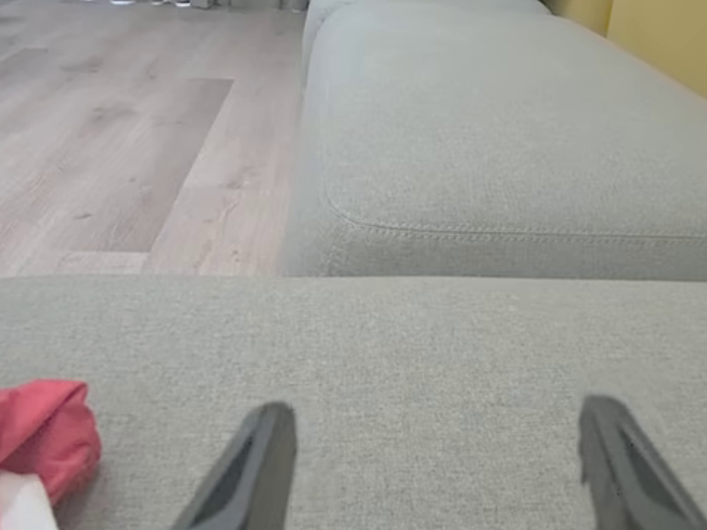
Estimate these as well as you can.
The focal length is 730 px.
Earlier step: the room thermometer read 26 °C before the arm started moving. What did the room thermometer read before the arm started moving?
26 °C

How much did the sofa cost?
The photo can't show that.

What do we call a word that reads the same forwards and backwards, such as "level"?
A word that reads the same in both directions is called a palindrome.

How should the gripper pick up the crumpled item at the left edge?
Pinch a raised fold gently and lift it slowly so the gripper doesn't snag the surface underneath.

What's the distance from my viewpoint to pixel 399,61?
0.999 metres

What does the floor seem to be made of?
It seems to be made of wood or wood-look planks.

Compare pixel 33,398 with the grey sofa seat @ 524,136: which one is closer to the camera?
pixel 33,398

